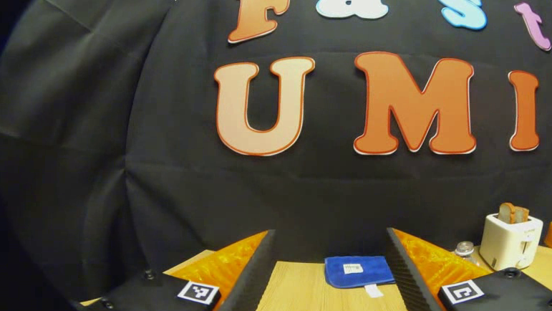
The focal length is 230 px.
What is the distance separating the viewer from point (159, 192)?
0.728 metres

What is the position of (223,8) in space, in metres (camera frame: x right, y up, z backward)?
(-0.246, 0.630, -0.709)

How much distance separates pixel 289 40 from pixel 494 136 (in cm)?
74.0

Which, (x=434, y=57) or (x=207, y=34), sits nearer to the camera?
(x=434, y=57)

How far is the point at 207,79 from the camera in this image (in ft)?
2.381

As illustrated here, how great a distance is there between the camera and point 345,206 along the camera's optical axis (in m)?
0.638

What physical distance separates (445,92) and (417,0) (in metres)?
0.461

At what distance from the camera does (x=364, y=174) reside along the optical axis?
617 millimetres

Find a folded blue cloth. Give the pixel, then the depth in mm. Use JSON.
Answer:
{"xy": [356, 270], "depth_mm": 569}

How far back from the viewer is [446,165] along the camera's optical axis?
501 millimetres

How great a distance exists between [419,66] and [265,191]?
64.6 cm

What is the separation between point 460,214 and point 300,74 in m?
0.691

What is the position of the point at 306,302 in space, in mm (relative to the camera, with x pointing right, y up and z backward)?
(47, -422, -467)

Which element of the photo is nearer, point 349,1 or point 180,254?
point 349,1

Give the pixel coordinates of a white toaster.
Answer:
(511, 241)

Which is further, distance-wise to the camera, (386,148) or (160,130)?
(160,130)

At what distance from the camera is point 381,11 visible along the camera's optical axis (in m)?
0.582

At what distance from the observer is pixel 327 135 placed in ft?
2.098

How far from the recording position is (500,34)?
392 millimetres
